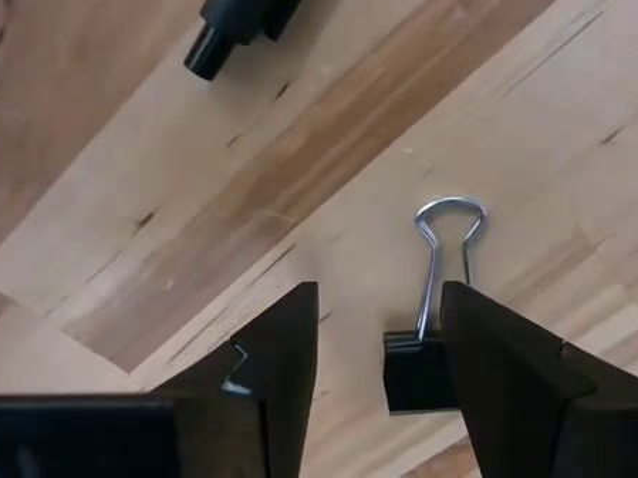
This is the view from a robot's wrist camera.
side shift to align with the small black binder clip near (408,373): Right: 0.006 m.
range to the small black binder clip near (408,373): 0.118 m.
